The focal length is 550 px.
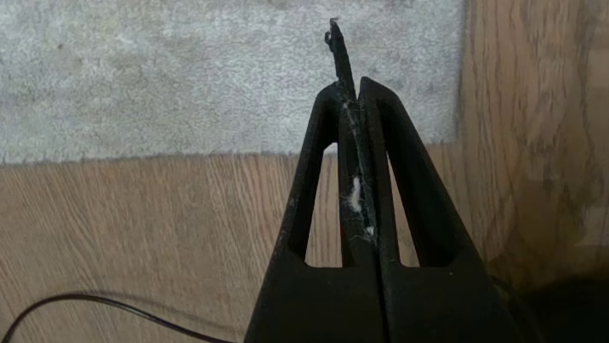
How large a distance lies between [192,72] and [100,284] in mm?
269

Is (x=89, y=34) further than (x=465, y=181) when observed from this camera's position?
No

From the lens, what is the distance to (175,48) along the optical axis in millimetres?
452

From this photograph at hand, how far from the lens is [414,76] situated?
44.8cm

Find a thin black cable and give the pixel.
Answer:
(87,297)

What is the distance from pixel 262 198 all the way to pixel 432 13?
0.761 feet

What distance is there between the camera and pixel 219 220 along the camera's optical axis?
21.37 inches

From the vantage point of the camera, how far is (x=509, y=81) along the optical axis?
1.534ft

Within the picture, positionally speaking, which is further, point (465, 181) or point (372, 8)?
point (465, 181)

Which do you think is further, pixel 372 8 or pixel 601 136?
pixel 601 136

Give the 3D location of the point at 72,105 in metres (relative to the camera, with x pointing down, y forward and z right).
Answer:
(-0.059, 0.480, -0.204)

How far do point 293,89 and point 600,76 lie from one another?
0.26 metres

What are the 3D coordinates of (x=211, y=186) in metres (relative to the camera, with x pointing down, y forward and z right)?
(0.014, 0.525, -0.089)

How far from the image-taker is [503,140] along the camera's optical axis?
0.49 metres

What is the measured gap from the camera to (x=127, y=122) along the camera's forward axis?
19.11 inches

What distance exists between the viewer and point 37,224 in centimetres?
55.6

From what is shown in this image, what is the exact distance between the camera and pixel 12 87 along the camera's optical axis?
47.5cm

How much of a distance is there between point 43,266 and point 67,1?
0.29 m
